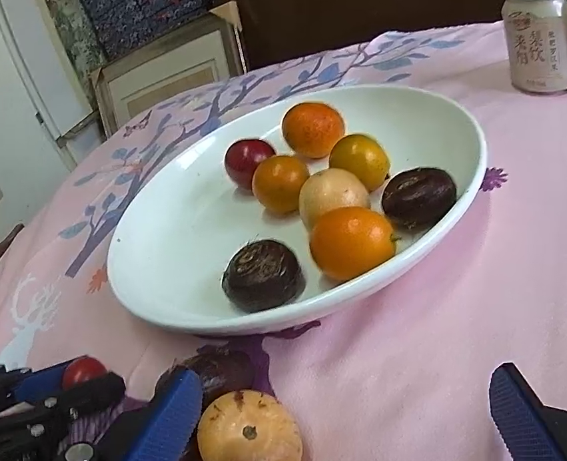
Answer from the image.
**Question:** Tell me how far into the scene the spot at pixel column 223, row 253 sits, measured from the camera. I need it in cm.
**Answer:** approx. 26 cm

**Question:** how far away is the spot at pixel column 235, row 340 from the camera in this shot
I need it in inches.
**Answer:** approx. 8 in

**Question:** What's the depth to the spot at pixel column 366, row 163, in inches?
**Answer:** approx. 9 in

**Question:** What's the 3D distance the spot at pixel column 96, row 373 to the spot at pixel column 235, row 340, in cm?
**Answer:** approx. 9 cm

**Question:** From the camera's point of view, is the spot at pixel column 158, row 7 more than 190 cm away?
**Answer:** no

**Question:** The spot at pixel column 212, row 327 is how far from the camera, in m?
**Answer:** approx. 0.17 m

